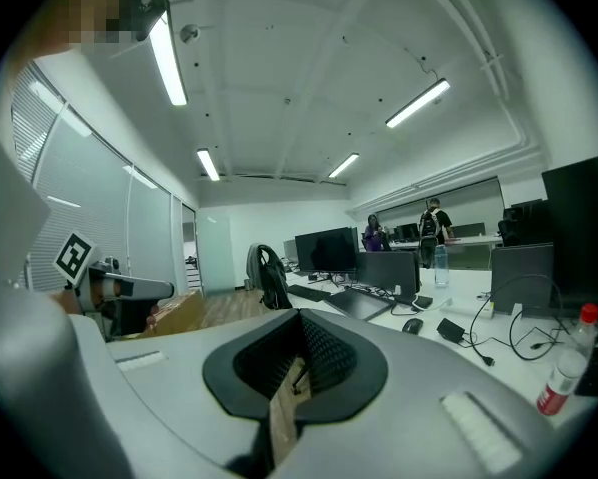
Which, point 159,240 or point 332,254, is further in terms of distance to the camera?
point 159,240

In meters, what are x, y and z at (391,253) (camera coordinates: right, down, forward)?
(0.548, 0.085, 0.810)

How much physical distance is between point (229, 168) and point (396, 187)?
15.116 feet

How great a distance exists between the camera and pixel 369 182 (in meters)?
4.371

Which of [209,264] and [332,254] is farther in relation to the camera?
[209,264]

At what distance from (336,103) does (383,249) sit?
9.957 feet

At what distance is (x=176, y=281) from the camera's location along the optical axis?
2.233 metres

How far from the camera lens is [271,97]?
1931mm

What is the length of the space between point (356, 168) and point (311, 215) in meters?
2.184

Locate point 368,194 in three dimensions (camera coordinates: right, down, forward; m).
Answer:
(2.261, -1.456, 4.514)

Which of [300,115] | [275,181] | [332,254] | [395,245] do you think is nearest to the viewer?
[332,254]

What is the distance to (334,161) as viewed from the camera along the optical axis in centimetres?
412.9

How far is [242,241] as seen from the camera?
412.8cm

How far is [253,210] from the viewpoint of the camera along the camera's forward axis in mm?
4329

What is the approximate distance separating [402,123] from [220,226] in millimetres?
5153

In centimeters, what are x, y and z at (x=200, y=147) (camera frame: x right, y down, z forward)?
(-238.0, -221.0, 289.0)

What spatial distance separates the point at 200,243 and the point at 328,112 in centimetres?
433.5

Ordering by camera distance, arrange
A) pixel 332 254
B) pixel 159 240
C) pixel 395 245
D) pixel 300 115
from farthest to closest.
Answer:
pixel 395 245
pixel 300 115
pixel 159 240
pixel 332 254

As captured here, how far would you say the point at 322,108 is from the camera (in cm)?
220.0

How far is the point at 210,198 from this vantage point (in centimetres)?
395.9

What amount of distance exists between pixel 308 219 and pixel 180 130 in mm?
4141

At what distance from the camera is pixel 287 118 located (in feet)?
7.969

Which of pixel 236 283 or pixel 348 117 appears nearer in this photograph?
pixel 348 117
